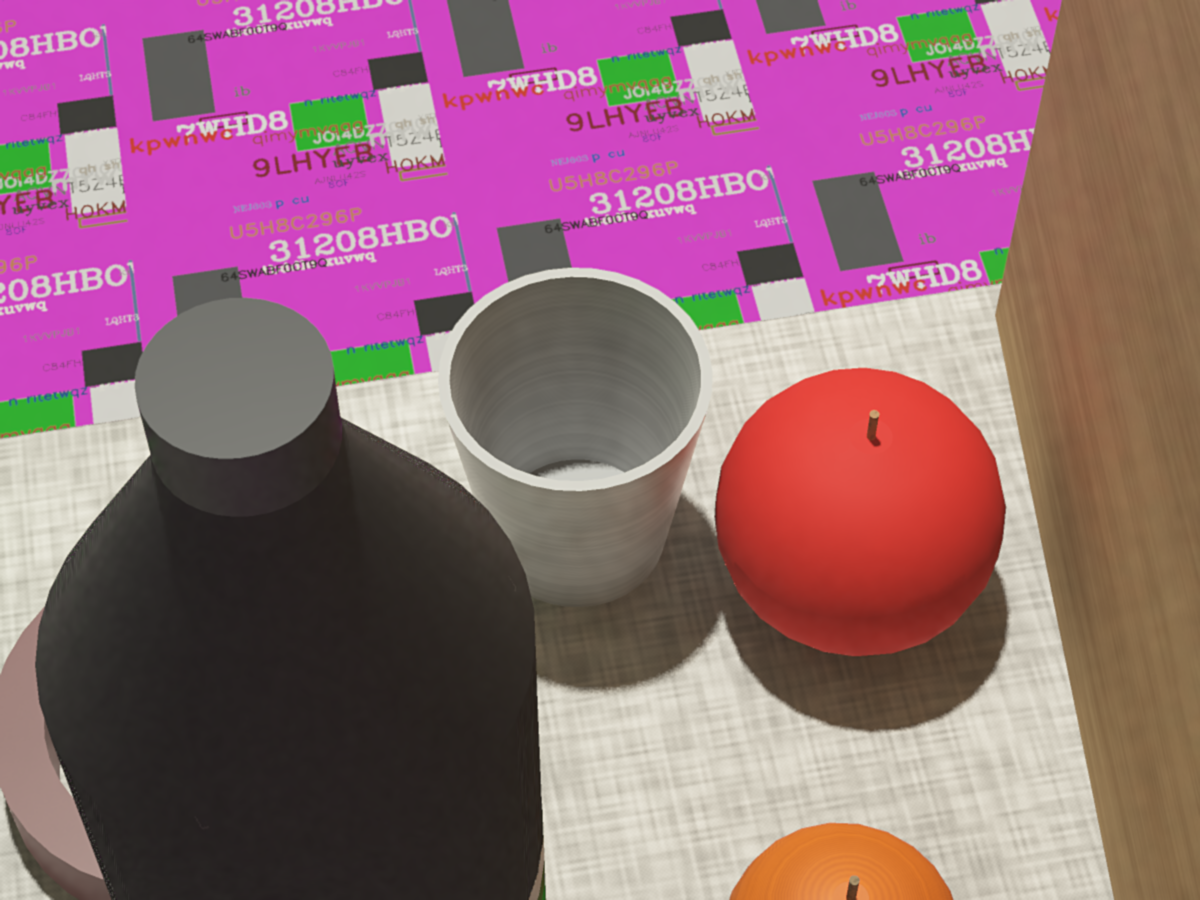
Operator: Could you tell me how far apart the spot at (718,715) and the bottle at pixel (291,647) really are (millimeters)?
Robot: About 312 millimetres.
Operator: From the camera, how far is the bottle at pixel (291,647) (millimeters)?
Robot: About 408 millimetres.
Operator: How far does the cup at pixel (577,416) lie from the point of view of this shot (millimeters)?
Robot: About 736 millimetres.
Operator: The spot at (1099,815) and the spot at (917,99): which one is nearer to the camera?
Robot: The spot at (1099,815).
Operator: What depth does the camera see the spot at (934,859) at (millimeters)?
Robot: About 682 millimetres.
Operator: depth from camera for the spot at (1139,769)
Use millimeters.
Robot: About 639 millimetres.
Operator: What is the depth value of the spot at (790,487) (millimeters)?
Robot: About 669 millimetres.
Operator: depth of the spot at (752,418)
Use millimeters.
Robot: About 695 millimetres.
